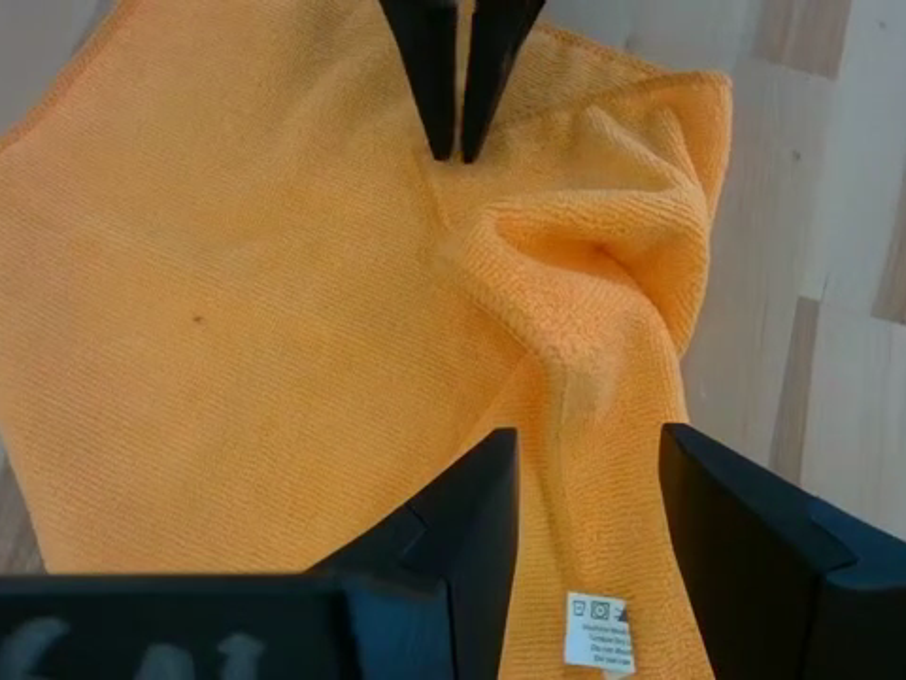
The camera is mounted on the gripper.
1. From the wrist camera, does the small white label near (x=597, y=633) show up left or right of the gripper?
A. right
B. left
A
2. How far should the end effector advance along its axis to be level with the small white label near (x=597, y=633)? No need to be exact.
2in
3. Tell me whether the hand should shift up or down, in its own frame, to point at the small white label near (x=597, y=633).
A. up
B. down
B
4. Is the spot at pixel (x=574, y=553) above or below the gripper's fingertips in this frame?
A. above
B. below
B
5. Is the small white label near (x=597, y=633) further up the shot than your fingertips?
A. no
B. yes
A
